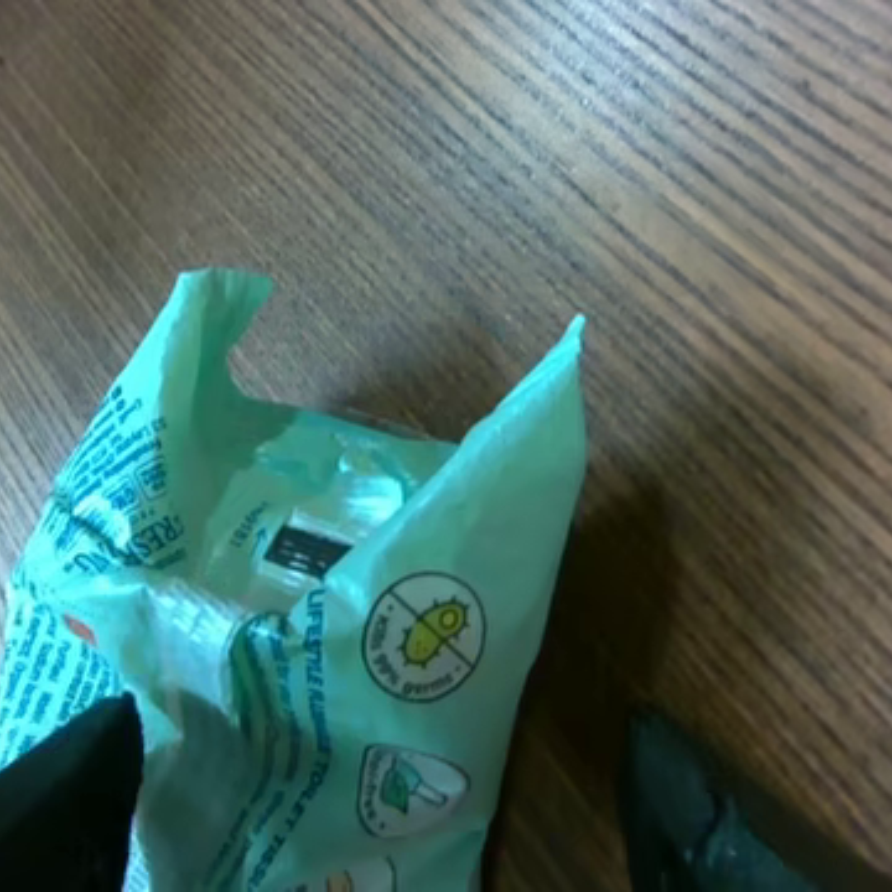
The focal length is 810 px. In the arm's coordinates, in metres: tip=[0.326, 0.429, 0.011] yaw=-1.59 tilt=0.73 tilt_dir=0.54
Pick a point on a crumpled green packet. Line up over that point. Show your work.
Crumpled green packet: pixel (276, 655)
Spot straight below the gripper: (377, 738)
Gap right in the image: about 0.001 m
Gap up in the image: about 0.011 m
Image right, in the arm's axes = (cos(yaw), sin(yaw)) = (cos(-1.59), sin(-1.59)) = (-0.019, -1.000)
Image up, in the arm's axes = (-sin(yaw), cos(yaw)) = (1.000, -0.019)
Move = gap right * image right + gap up * image up = 0.001 * (-0.019, -1.000) + 0.011 * (1.000, -0.019) = (0.011, -0.001) m
Goal = tip + move = (0.326, 0.429) + (0.011, -0.001) = (0.337, 0.428) m
Distance to move = sqrt(0.011^2 + (-0.001)^2) = 0.011 m
Lined up before moving (within 0.02 m)? 0.011 < 0.02, so yes
